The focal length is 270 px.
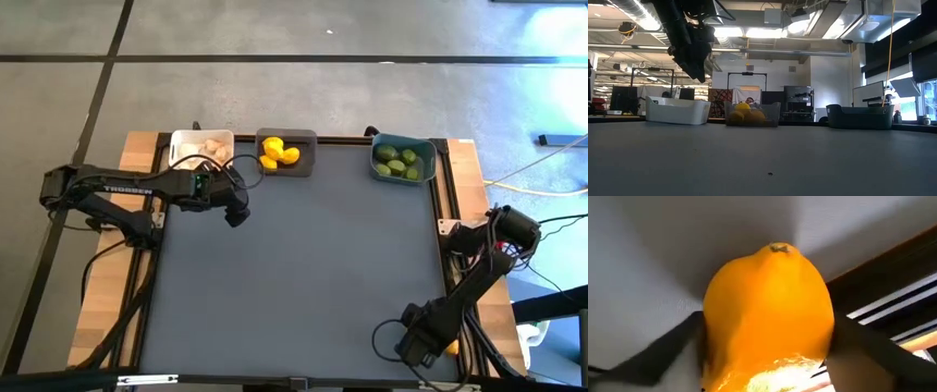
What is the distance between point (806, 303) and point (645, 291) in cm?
7.6

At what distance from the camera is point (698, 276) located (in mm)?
119

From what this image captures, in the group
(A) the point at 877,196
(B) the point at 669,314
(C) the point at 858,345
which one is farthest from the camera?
(B) the point at 669,314

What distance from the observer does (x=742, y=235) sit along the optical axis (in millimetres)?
105

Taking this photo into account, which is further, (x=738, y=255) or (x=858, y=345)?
(x=738, y=255)

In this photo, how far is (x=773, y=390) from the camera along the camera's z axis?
0.10 metres

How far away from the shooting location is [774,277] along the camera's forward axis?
91 mm

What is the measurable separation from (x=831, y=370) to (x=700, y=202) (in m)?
0.08

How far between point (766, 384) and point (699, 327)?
35 millimetres

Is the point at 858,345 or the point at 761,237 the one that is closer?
the point at 858,345

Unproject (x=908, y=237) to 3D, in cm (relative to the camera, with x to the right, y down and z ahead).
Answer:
(6.6, -2.6, 12.5)

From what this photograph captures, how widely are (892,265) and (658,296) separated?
4.40 inches

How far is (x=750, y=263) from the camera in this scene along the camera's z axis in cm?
9.8

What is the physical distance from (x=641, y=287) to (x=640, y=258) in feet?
0.06

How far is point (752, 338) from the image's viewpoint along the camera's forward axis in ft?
0.30

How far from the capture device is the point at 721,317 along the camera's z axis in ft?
0.31

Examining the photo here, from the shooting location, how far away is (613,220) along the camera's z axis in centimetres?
8.7

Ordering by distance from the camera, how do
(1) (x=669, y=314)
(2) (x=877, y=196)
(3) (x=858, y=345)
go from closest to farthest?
(3) (x=858, y=345) < (2) (x=877, y=196) < (1) (x=669, y=314)

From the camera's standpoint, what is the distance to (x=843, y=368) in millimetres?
93

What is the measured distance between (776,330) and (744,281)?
0.066ft

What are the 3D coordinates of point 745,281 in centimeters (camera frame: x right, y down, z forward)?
(-0.6, -0.5, 9.4)

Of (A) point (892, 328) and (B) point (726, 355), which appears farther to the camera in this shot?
(A) point (892, 328)

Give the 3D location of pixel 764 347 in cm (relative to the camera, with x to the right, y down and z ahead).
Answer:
(0.0, 1.8, 9.2)
